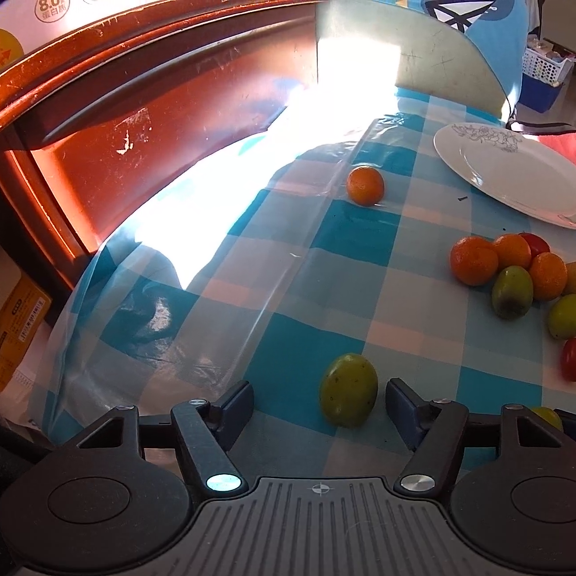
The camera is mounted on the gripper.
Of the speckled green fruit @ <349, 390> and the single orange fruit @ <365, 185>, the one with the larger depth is the single orange fruit.
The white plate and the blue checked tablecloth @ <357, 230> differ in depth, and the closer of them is the blue checked tablecloth.
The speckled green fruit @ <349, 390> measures 2.7 centimetres across.
